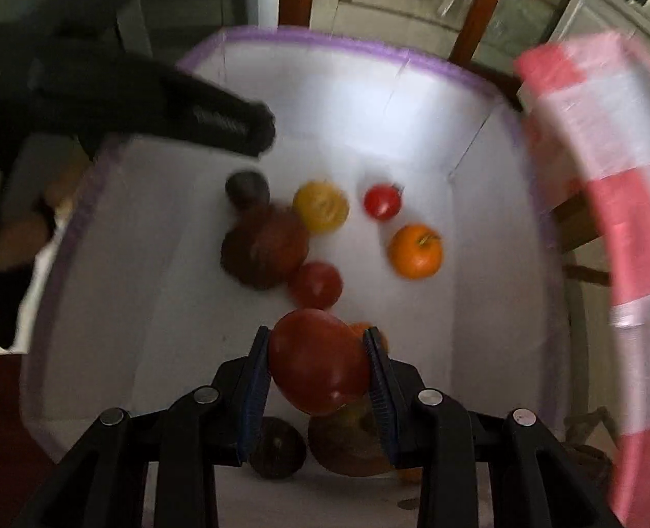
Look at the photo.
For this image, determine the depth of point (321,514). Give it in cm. About 13.2 cm.
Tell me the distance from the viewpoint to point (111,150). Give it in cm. The depth is 14.4 cm.
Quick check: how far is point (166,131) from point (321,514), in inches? I'd say 7.4 in.
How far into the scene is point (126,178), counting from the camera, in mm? 164 mm or so.
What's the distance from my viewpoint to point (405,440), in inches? 2.6 in or so.
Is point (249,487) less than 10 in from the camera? yes
